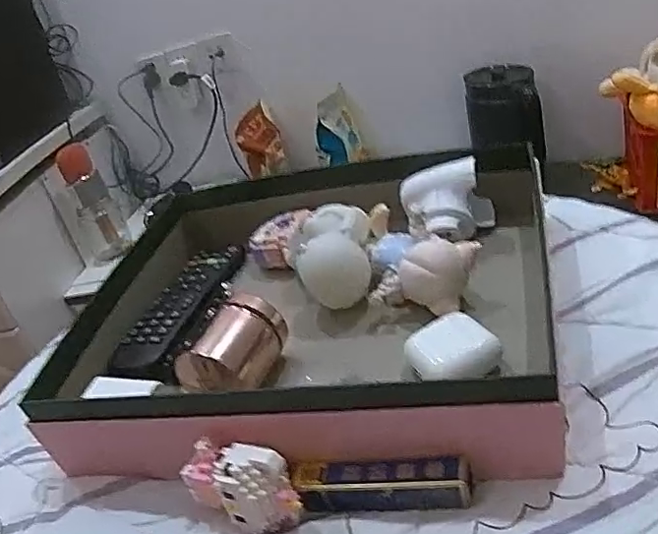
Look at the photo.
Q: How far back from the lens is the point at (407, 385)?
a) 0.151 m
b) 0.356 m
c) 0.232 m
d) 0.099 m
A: c
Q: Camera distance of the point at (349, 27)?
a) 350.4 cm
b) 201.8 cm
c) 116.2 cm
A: c
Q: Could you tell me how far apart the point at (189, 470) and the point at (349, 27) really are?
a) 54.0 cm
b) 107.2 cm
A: b
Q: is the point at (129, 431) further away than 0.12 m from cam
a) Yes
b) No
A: a
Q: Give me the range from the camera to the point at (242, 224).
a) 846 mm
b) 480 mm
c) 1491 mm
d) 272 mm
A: b
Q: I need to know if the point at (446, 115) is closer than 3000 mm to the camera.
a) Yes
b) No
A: a
